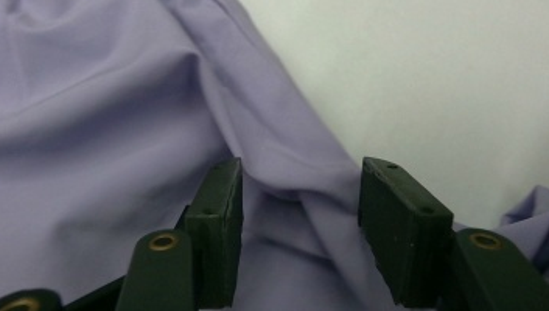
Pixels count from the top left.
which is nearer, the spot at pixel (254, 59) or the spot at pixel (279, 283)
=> The spot at pixel (279, 283).
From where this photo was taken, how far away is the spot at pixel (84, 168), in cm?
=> About 16.0 centimetres.
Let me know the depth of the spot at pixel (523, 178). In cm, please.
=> About 17.7 centimetres.
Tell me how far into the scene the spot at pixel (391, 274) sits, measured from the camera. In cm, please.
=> About 8.2 centimetres.
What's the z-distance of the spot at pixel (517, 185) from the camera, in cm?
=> About 17.5 centimetres.
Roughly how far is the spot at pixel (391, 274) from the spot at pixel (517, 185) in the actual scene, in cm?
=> About 13.6 centimetres.
